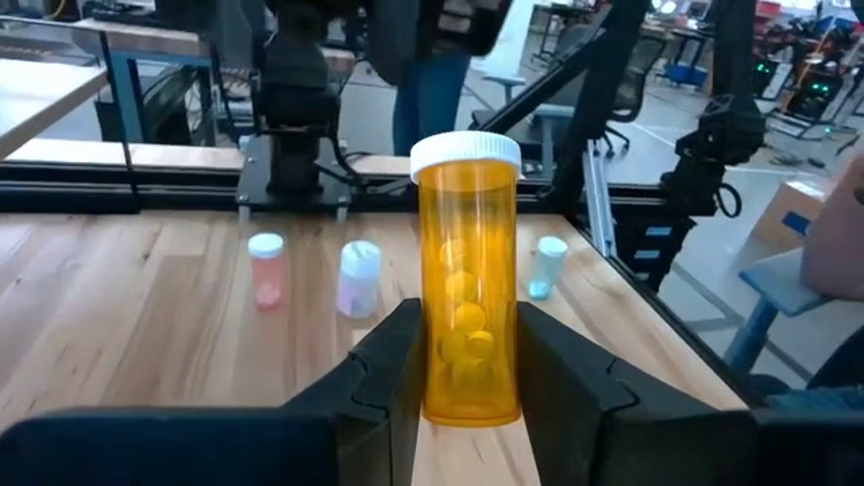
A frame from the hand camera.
Find the distance between the orange pill bottle and the camera. (in centimeters) -> 9.3
How wide is the orange pill bottle, for grasping purposes in centimeters? -> 2.1
Tell me how long the orange pill bottle is, end to end. (in centimeters) -> 6.3
